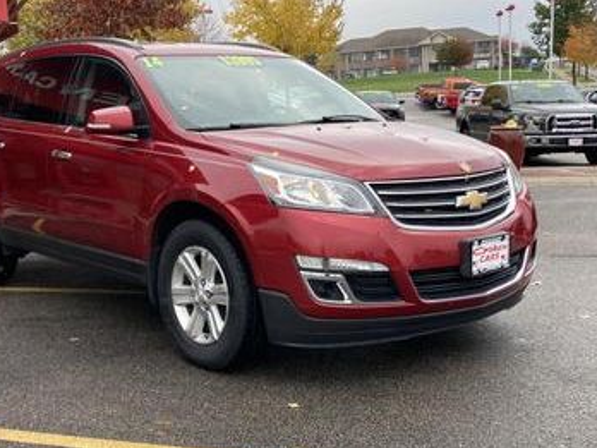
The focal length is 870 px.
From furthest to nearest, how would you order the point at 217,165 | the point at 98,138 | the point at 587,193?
the point at 587,193
the point at 98,138
the point at 217,165

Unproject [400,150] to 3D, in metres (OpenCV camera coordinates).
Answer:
(0.55, -0.40, 4.78)

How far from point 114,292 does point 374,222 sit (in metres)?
3.18

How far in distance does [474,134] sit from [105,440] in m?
15.7

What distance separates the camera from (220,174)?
466cm

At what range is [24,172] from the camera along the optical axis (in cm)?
623

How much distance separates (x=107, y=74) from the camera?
5.76m

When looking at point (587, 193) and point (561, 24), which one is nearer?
point (587, 193)

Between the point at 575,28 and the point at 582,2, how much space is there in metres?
8.97

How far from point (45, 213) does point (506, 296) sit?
3218 millimetres

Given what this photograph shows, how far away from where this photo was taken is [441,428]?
4029 mm

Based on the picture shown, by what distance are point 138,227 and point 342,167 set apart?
4.80 feet

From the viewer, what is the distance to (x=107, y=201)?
5477mm

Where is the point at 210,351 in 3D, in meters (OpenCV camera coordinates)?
(-0.49, 0.70, 4.76)

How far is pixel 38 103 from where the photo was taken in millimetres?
6313

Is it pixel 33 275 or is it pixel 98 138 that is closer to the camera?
pixel 98 138

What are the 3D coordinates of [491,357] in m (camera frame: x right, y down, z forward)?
(1.10, 0.77, 5.02)

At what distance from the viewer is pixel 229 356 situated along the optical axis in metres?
4.66

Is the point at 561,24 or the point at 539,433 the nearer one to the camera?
the point at 539,433

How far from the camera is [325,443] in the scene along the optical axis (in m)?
3.87

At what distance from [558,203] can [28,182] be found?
751 cm

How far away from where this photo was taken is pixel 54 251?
241 inches

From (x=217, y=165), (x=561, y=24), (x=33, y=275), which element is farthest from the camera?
(x=561, y=24)
